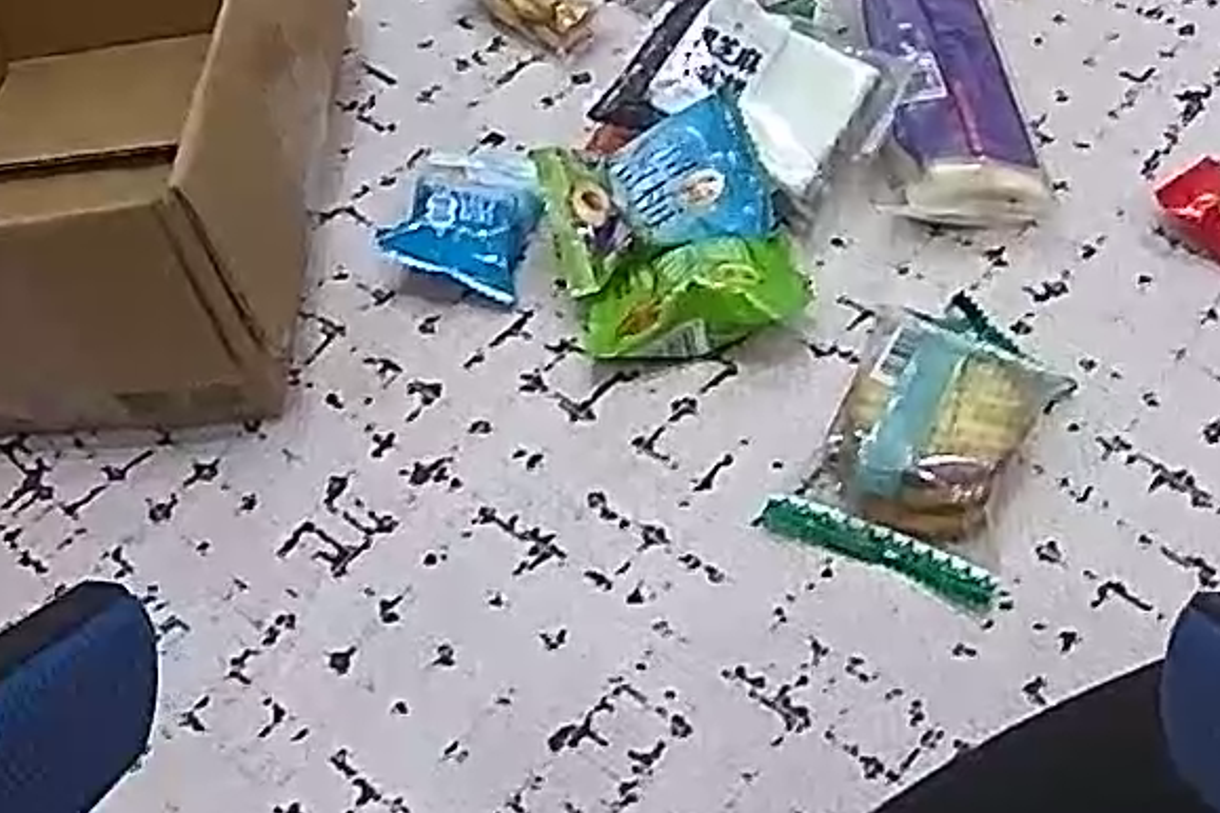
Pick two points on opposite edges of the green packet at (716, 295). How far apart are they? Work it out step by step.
Actual size ≈ 6.7 cm
Opposite edges: (581, 330), (804, 273)
Size in pixels = √((804 − 581)² + (330 − 273)²) = 230 px
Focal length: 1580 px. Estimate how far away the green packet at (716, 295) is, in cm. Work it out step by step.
Depth = focal length × actual size / size in pixels = 1580 × 6.7 / 230 = 46.0 cm
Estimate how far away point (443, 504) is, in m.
0.430
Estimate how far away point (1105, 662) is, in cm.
38.0
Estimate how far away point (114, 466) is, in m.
0.459
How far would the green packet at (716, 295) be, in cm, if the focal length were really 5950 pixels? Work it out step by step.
Depth = focal length × actual size / size in pixels = 5950 × 6.7 / 230 = 173.3 cm
